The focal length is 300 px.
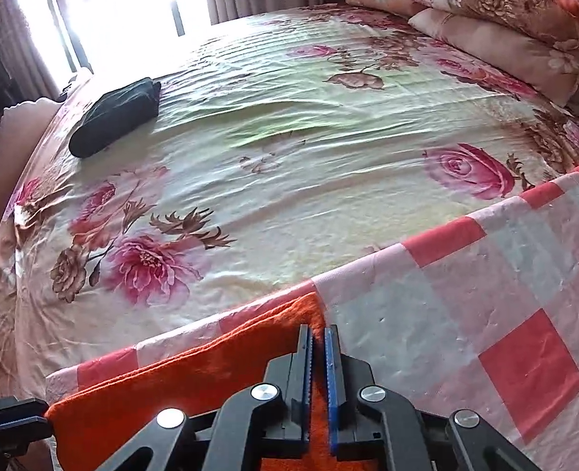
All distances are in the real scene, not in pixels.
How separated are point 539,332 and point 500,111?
22.12 inches

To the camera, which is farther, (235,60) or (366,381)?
(235,60)

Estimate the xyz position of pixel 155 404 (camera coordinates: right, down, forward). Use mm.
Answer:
(-70, 82, 124)

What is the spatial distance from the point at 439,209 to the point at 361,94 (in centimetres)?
32.1

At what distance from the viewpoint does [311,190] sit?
0.39 metres

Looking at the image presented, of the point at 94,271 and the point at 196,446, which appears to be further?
the point at 94,271

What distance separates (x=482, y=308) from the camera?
133mm

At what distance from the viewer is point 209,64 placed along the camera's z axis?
31.51 inches

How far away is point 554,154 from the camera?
38.7 cm

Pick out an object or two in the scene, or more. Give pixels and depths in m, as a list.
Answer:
- floral bedspread (266, 143): 0.464 m
- dark pouch (117, 117): 0.568 m
- pink checked cloth (534, 308): 0.125 m
- pants (200, 376): 0.129 m

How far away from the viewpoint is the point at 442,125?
17.50 inches

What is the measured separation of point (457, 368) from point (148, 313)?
12.20 inches

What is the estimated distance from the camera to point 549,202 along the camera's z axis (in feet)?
0.55

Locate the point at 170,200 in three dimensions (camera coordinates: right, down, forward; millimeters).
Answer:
(-176, -54, 420)

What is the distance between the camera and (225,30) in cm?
115.3

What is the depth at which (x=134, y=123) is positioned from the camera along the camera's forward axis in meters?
0.60

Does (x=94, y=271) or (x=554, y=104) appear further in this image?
(x=554, y=104)
